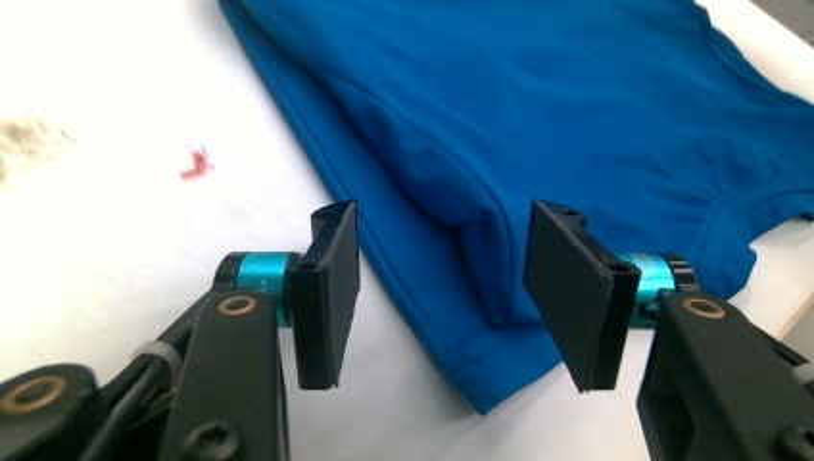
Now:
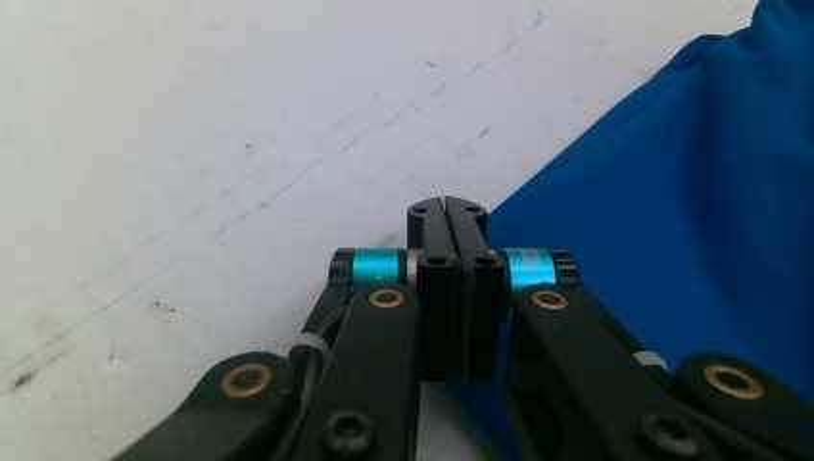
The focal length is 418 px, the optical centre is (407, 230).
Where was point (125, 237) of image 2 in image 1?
out of view
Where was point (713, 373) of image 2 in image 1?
on the gripper
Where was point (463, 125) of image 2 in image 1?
out of view
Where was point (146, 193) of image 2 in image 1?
out of view
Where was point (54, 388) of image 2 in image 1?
out of view
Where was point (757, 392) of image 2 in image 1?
on the gripper
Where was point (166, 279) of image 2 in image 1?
out of view
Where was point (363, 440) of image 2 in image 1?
on the gripper
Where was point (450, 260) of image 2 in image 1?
on the gripper
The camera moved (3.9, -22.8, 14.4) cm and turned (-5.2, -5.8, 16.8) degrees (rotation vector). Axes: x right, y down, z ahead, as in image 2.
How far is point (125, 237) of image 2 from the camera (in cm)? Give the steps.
In image 1: out of view, so can't triangulate
Estimated depth ≈ 11.9 cm
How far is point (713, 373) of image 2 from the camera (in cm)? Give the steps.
In image 1: it moves with the camera, so can't triangulate
Estimated depth ≈ 5.8 cm
